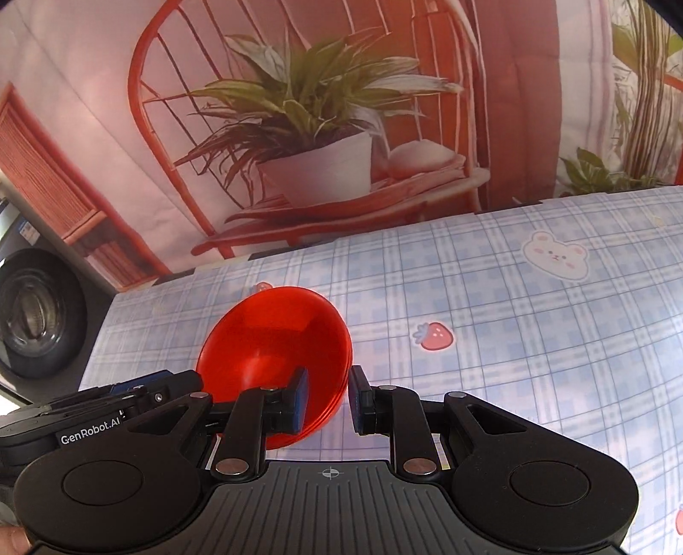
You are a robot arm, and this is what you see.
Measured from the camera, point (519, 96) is 28cm away.
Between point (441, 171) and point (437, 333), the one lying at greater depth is point (441, 171).
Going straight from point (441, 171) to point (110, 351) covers 53cm.
